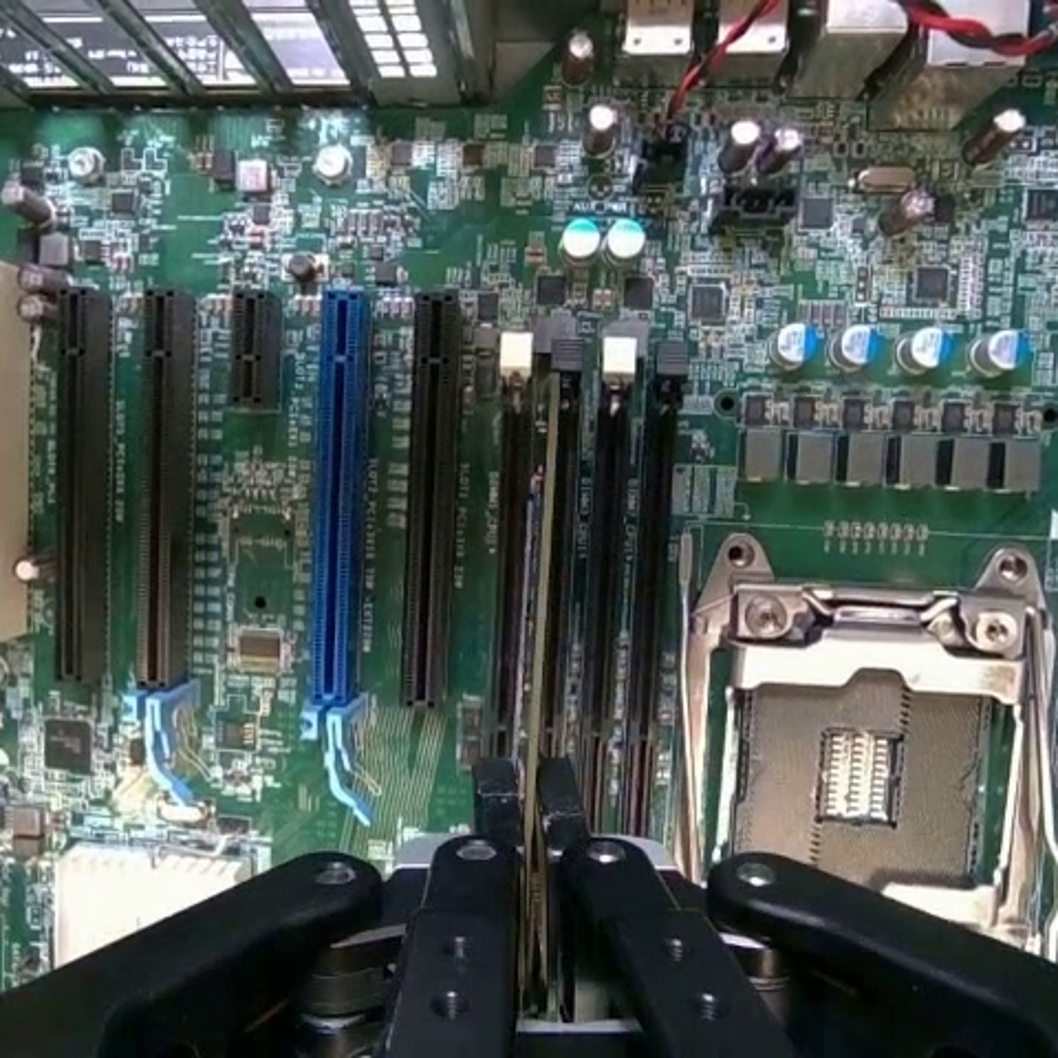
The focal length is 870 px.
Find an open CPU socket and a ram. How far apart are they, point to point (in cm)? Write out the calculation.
Open CPU socket: at (862, 761), depth ≈ 18.5 cm
Ram: at (541, 552), depth ≈ 18.6 cm
Offset in the image plane ≈ 8.2 cm
Depth offset = 18.6 − 18.5 = 0.1 cm
Total distance = √(offset in the image plane² + depth offset²) = √(8.2² + 0.1²) = 8.2 cm
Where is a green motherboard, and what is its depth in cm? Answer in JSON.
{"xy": [258, 576], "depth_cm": 20.0}
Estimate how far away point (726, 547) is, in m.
0.186
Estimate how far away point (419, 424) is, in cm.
18.4
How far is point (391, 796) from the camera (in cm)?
19.9
